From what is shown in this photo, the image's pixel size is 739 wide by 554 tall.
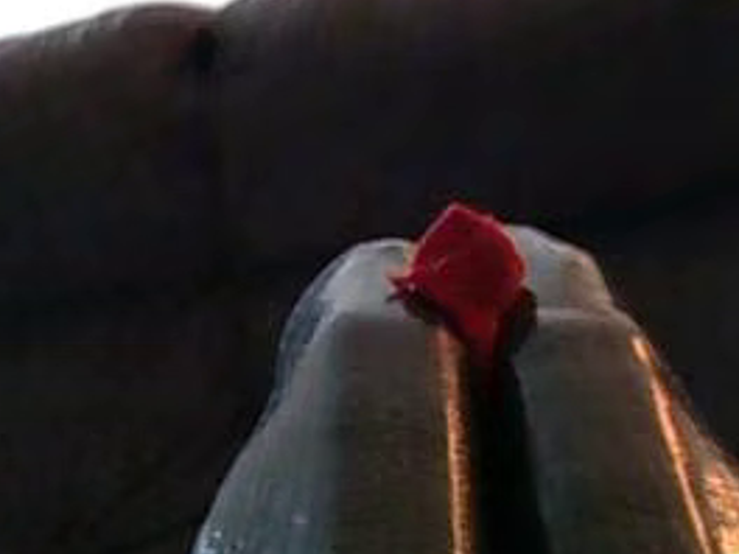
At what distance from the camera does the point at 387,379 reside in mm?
69

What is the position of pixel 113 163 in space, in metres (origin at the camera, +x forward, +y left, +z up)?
(0.820, 0.184, 0.082)

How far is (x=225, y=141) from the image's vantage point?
809 mm

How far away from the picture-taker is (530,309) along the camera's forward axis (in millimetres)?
75

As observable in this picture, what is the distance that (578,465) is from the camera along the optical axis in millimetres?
63

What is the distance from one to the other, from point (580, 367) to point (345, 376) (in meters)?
0.014

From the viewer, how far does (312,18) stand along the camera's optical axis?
793 millimetres

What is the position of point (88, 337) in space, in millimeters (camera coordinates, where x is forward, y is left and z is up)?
(837, 204, -43)

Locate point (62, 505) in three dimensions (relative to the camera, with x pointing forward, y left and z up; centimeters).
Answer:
(83.4, 22.0, -16.3)

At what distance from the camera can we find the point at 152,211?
82.3 cm

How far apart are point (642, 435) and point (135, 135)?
782 millimetres

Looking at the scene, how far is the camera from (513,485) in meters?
0.066

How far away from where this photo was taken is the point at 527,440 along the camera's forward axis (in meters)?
0.065

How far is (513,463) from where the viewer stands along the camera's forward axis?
6.7cm
